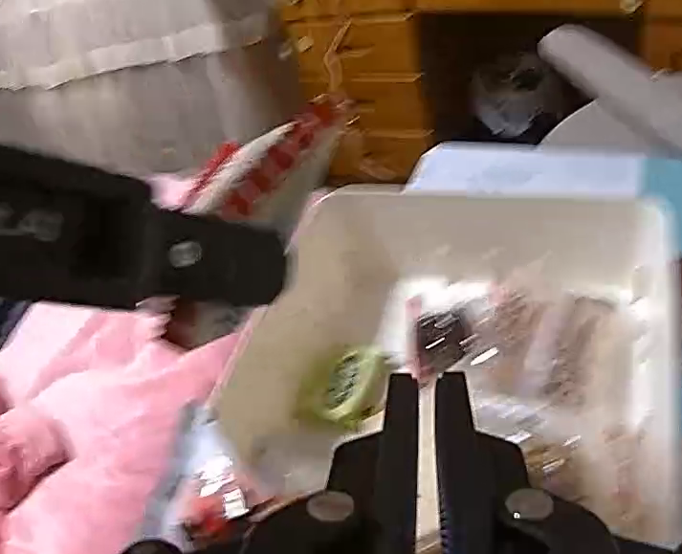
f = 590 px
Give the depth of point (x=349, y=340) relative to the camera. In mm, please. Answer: Around 448 millimeters
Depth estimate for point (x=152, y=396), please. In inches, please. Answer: Around 25.0 inches
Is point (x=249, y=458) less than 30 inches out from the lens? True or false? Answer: True
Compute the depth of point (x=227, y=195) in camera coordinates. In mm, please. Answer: Around 164 millimeters
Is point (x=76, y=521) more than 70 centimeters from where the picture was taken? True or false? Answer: False
